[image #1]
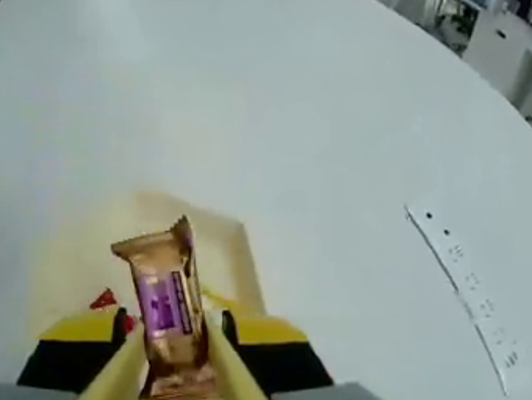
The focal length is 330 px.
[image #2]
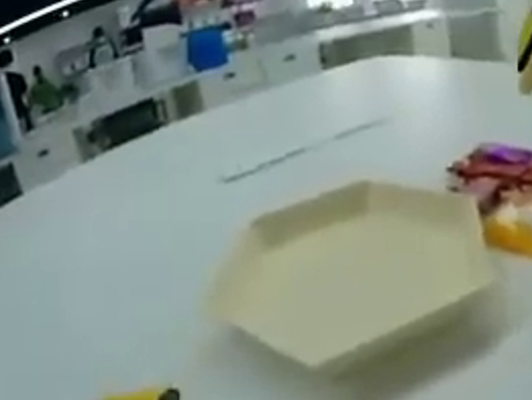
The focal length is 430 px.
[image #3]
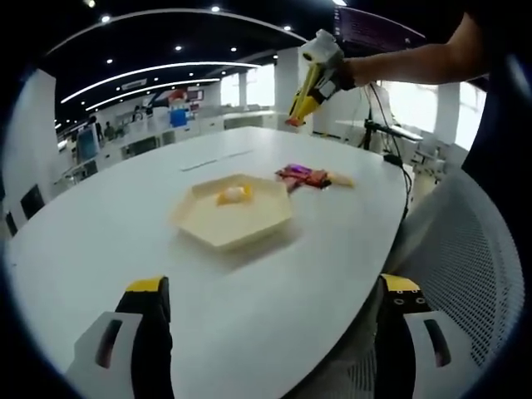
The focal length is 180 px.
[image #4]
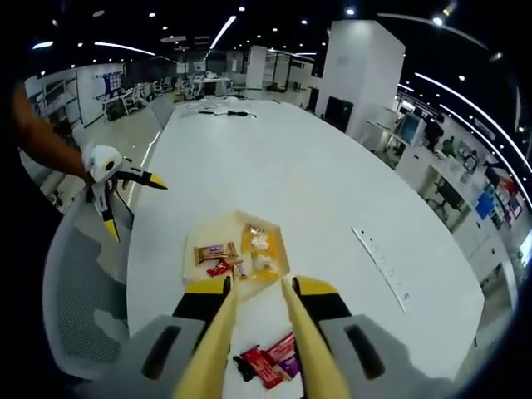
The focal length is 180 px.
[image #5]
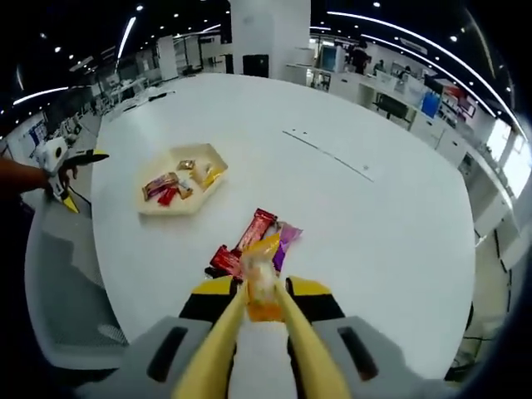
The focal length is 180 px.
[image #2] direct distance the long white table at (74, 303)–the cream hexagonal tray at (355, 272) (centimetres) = 31
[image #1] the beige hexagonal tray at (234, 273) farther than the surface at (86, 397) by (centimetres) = 25
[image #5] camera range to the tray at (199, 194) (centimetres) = 32
